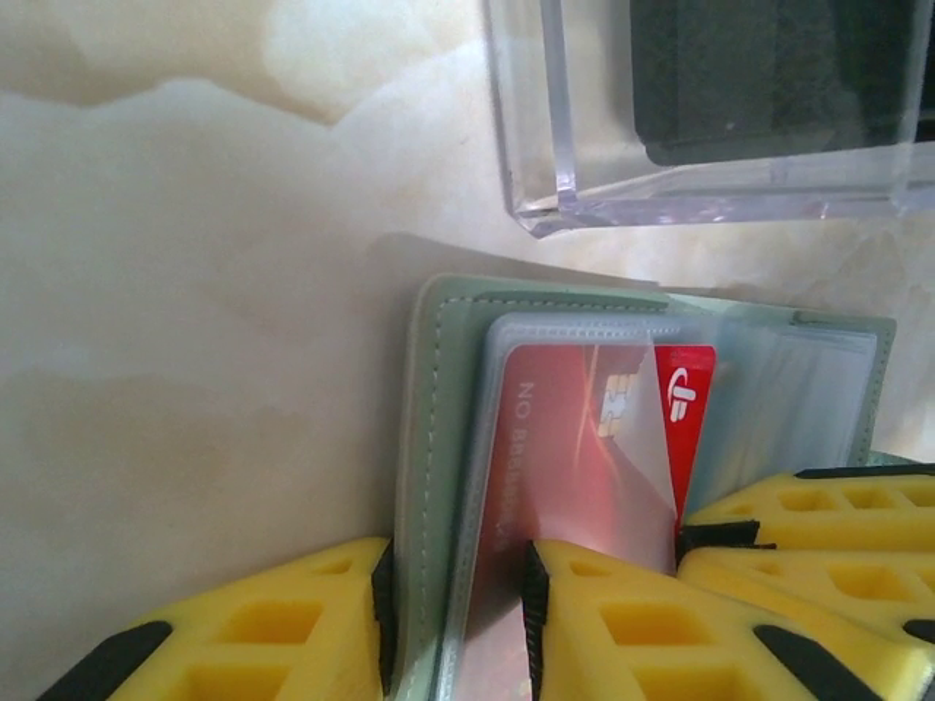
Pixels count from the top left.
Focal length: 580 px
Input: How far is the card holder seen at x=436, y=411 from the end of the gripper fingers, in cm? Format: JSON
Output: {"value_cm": 2.8}
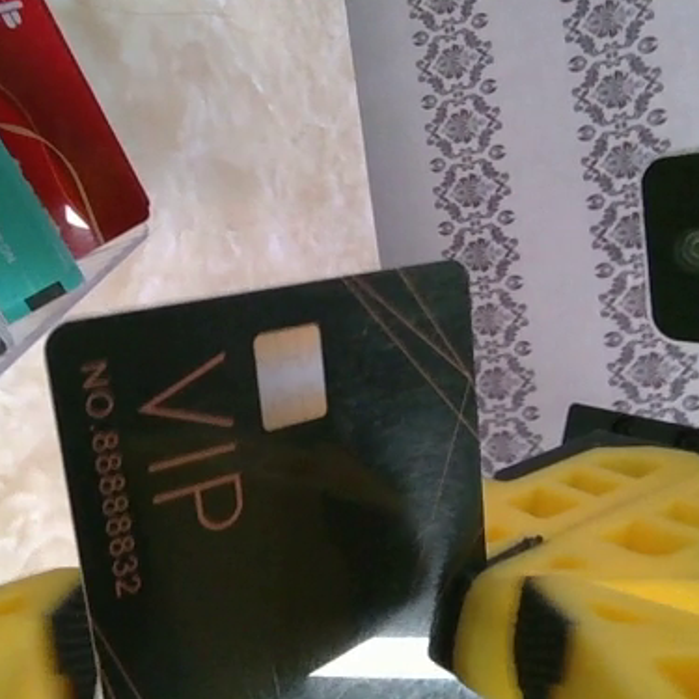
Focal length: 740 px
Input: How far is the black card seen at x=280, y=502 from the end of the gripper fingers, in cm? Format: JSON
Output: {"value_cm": 1.7}
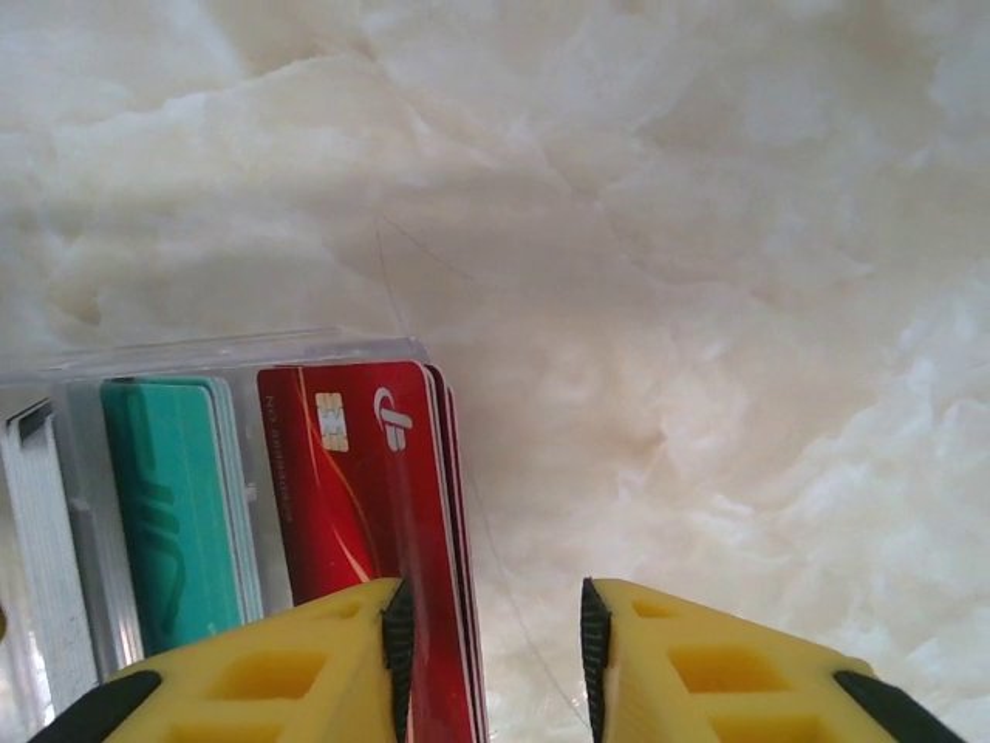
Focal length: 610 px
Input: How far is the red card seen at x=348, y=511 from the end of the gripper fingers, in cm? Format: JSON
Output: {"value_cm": 3.1}
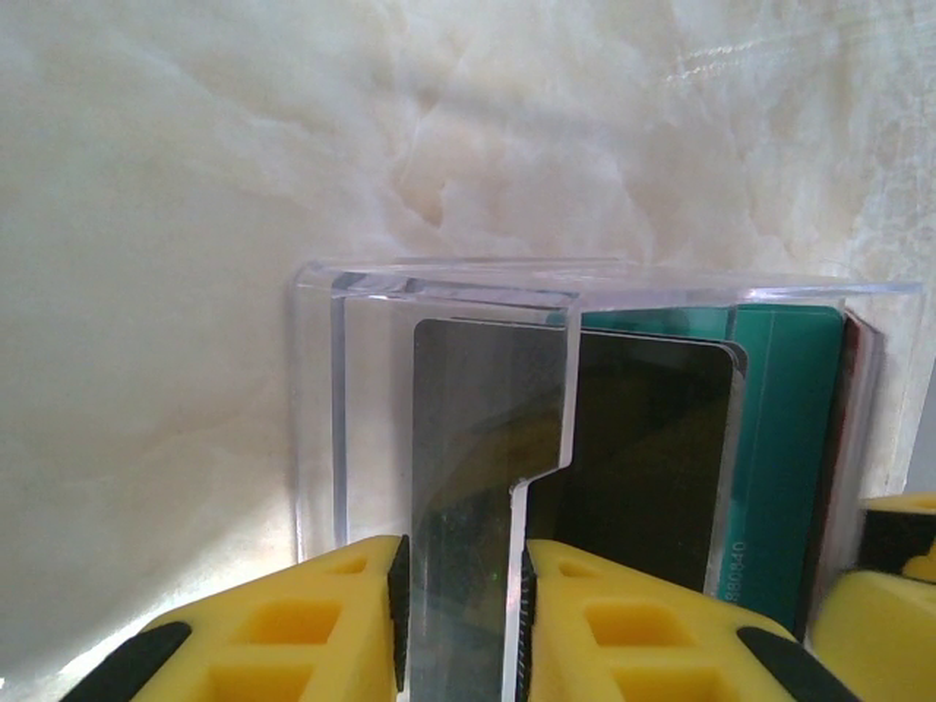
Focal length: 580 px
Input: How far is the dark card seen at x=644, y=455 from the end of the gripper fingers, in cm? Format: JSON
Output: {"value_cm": 3.4}
